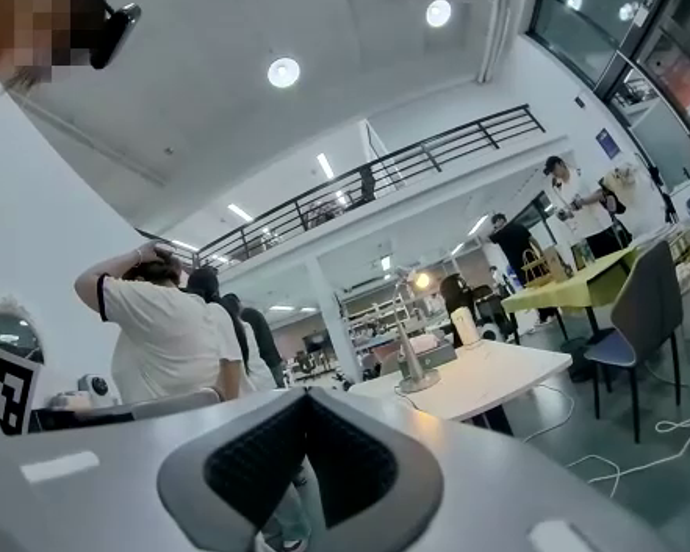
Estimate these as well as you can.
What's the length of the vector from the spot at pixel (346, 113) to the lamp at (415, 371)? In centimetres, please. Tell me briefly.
That's roughly 501 centimetres.
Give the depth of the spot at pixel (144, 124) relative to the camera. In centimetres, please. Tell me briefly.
Its depth is about 319 centimetres.
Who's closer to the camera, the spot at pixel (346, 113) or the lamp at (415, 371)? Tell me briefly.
The lamp at (415, 371) is closest.
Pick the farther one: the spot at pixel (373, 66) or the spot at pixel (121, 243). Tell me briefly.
The spot at pixel (373, 66) is deeper.
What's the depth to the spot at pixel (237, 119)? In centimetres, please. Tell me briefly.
The spot at pixel (237, 119) sits about 408 centimetres away.
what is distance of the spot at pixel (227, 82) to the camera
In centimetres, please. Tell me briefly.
About 332 centimetres from the camera.
